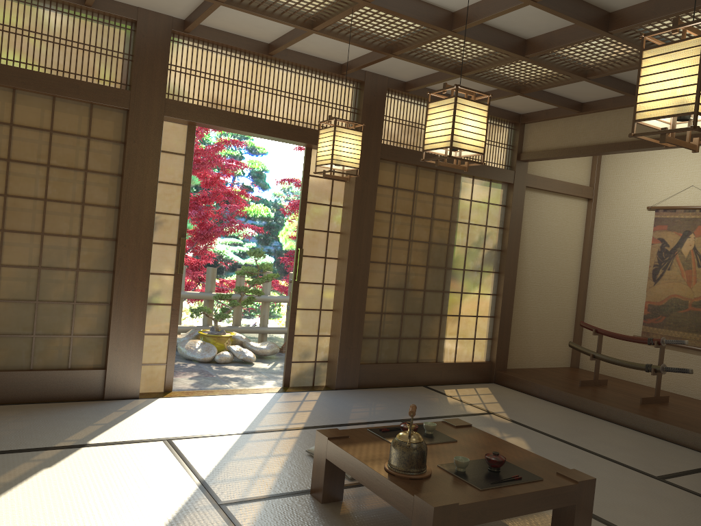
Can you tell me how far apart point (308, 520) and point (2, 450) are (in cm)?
186

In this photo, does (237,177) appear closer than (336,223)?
No

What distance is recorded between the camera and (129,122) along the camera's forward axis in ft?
15.1

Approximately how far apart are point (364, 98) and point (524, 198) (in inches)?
94.2

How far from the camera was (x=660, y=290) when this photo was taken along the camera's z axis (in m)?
6.67

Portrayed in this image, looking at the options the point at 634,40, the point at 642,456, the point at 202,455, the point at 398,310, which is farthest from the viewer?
the point at 398,310

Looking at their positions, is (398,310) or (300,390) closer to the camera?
(300,390)

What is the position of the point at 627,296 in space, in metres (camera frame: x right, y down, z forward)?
(3.20, 0.39, 7.02)

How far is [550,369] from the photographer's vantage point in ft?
23.7

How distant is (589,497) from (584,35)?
2966mm

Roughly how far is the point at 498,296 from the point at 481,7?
3.59m

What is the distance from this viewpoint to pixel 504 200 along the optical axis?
6.79m

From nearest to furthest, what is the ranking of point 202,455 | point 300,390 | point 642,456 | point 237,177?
point 202,455
point 642,456
point 300,390
point 237,177

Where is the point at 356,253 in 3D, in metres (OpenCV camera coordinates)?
(0.05, -0.09, 5.73)

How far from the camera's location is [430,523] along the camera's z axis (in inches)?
94.9

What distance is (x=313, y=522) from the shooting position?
293cm

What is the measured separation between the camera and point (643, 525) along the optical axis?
3.28 metres

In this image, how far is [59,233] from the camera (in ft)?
14.7

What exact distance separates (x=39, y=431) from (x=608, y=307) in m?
6.10

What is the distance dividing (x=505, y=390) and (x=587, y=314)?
180 centimetres

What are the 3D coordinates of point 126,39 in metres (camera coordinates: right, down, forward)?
(-1.71, -1.71, 4.64)

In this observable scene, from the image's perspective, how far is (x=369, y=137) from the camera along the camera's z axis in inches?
225

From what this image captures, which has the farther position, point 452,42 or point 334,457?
point 452,42
